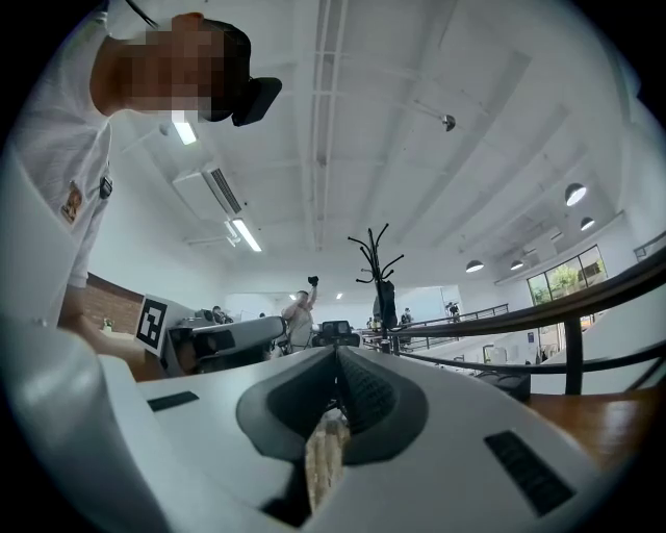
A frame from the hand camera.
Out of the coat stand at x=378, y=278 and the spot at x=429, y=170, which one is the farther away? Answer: the spot at x=429, y=170
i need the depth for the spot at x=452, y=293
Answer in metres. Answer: about 5.38 meters
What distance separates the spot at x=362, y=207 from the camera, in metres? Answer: about 3.75 meters
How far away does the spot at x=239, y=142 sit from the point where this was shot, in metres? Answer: about 1.94 meters
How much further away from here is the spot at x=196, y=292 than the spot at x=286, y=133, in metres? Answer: about 1.42 meters
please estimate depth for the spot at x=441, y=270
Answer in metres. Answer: about 5.18 meters
